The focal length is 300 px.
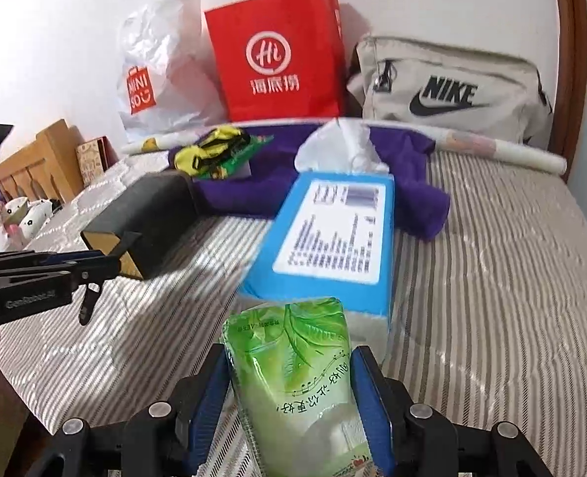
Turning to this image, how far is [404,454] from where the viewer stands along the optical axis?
57mm

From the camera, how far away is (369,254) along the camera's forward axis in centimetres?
18.6

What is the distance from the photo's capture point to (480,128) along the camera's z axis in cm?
40.3

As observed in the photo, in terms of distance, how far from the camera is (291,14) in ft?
1.405

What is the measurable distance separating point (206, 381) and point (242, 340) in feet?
0.091

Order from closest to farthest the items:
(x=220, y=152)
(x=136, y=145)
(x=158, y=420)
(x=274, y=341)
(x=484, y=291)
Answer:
(x=158, y=420)
(x=274, y=341)
(x=484, y=291)
(x=220, y=152)
(x=136, y=145)

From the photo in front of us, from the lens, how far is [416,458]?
55 mm

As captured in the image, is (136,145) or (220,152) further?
(136,145)

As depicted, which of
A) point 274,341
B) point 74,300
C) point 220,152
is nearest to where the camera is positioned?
point 274,341

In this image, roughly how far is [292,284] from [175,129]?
53.8cm

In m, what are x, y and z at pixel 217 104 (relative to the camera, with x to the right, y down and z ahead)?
(-0.161, -0.293, 0.596)

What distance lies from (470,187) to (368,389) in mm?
357

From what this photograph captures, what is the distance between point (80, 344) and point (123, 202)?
15.7 cm

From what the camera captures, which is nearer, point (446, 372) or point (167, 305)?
point (446, 372)

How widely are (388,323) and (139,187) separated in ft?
0.987

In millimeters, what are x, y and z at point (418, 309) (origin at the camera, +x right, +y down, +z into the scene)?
(98, 53, 219)

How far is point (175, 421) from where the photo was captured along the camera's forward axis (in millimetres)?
65

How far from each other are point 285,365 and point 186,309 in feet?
0.562

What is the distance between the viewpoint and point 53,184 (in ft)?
3.182

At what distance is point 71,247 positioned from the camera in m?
0.371

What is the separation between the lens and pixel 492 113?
0.387m

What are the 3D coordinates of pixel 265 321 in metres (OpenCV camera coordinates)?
(-0.011, 0.032, 0.116)

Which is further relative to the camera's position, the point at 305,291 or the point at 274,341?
the point at 305,291
